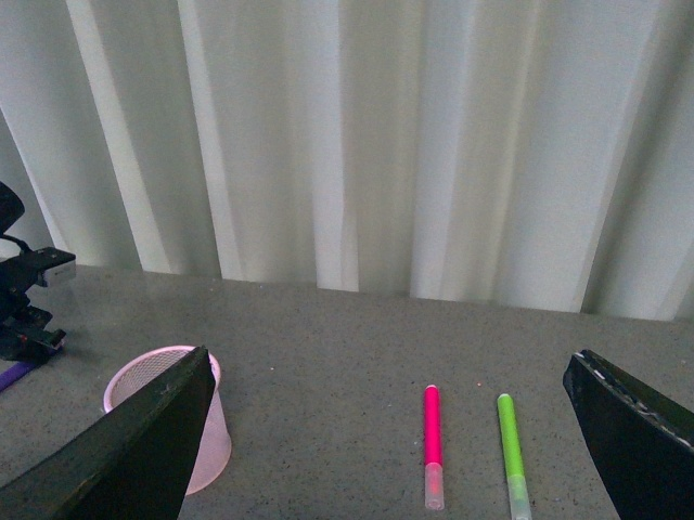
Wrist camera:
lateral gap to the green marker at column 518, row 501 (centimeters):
right by 13.4
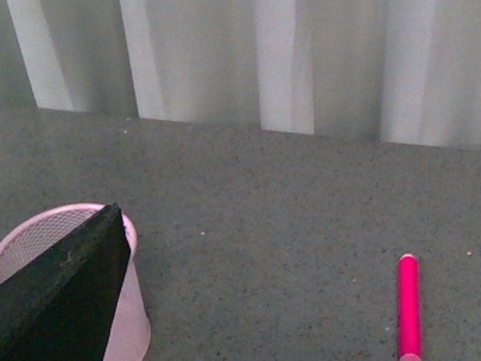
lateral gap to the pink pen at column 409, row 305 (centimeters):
right by 7.5
